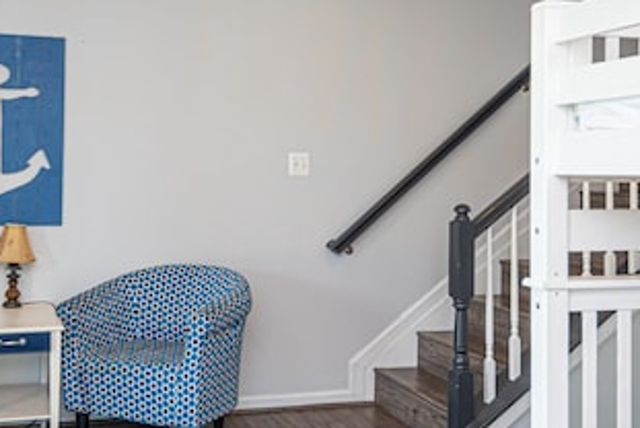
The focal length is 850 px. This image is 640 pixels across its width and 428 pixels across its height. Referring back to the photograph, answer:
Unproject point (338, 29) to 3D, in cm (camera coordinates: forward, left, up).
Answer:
(437, -9, 95)

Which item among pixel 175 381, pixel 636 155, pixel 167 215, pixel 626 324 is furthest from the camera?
pixel 167 215

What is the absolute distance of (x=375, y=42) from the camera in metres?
4.45

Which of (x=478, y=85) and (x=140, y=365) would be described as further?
(x=478, y=85)

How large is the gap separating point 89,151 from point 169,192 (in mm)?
441

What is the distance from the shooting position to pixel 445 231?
4.62 metres

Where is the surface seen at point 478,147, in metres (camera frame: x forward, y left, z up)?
(4.69, -0.85, 0.37)

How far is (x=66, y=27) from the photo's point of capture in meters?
3.90

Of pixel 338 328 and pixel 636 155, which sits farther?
pixel 338 328

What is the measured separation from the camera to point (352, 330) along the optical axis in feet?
14.8

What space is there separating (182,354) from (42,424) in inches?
34.5

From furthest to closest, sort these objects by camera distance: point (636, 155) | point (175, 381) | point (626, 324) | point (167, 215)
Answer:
point (167, 215)
point (175, 381)
point (626, 324)
point (636, 155)

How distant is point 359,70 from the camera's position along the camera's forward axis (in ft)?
14.5

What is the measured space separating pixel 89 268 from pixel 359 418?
1.51 meters

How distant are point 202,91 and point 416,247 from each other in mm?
1410

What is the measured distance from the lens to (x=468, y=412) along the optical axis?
3516 millimetres

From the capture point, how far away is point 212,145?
4.19 metres

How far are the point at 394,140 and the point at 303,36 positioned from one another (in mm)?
732

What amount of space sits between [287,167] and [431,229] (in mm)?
867

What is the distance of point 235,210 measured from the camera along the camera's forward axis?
4.25 m

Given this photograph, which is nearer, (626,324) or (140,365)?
(626,324)

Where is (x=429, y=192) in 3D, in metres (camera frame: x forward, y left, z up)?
(4.60, -0.57, 0.12)

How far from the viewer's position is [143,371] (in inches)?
137
